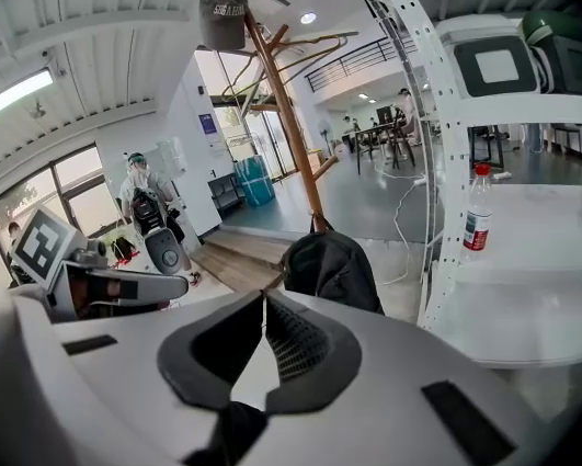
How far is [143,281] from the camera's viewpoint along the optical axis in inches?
4.74

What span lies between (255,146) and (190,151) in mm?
1891

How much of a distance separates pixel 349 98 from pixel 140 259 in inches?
263.67

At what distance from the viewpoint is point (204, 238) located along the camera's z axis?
2545mm

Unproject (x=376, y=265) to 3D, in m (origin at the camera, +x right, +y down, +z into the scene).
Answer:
(0.642, 0.255, 1.198)

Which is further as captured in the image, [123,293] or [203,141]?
[203,141]

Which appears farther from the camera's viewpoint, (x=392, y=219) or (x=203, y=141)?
(x=203, y=141)

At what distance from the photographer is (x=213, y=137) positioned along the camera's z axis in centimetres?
279.3

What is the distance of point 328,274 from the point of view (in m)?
0.468

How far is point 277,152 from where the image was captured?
459.3cm

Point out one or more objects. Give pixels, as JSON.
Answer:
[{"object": "bottle", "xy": [477, 211]}]

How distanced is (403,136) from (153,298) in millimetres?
3268

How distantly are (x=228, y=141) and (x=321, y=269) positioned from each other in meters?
3.776

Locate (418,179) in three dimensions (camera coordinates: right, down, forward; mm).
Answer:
(1594, -605, 1742)

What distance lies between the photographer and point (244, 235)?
2184 millimetres

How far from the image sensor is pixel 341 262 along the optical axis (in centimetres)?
43.1

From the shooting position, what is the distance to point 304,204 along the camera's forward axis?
2.278m

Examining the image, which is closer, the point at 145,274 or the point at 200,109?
the point at 145,274
